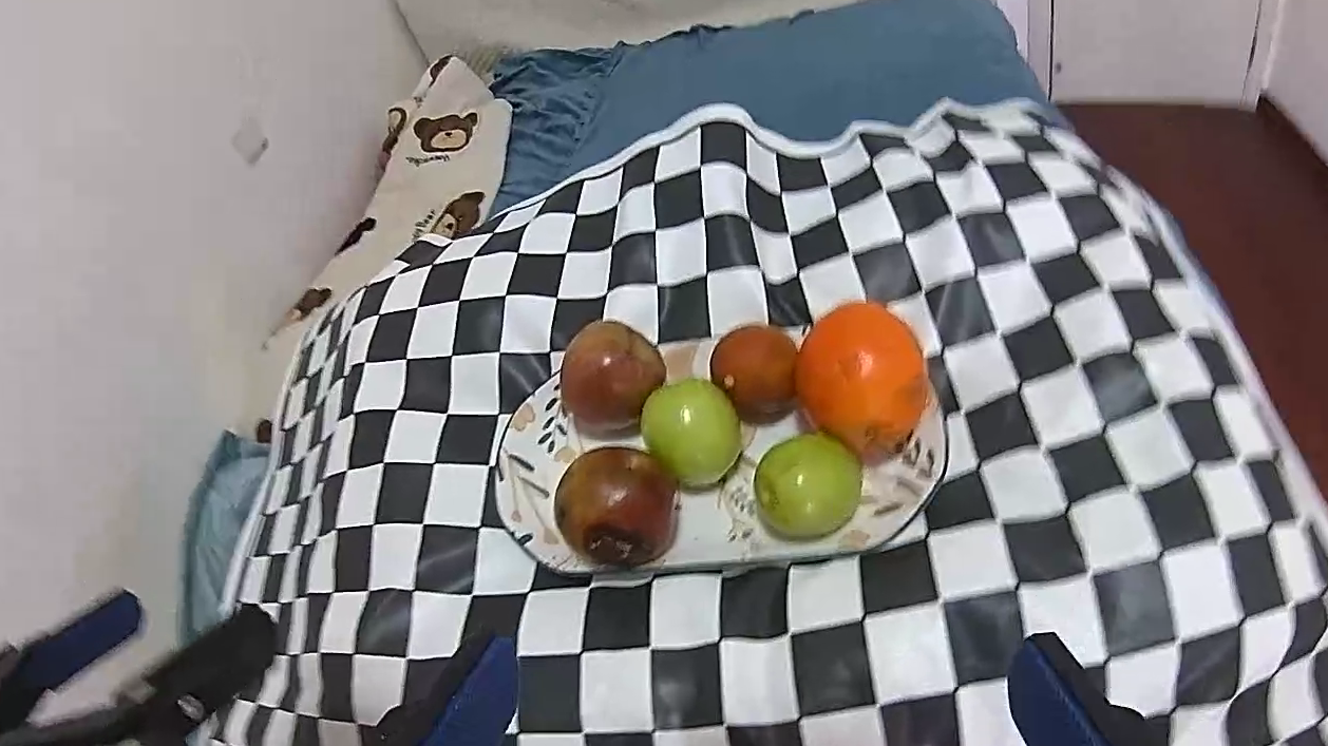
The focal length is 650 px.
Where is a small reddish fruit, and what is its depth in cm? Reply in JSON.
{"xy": [756, 373], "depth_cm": 40.1}
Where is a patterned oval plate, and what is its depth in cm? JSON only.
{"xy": [526, 481], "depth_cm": 42.4}
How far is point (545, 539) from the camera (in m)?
0.395
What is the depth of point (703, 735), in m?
0.320
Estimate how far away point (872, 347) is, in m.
0.365
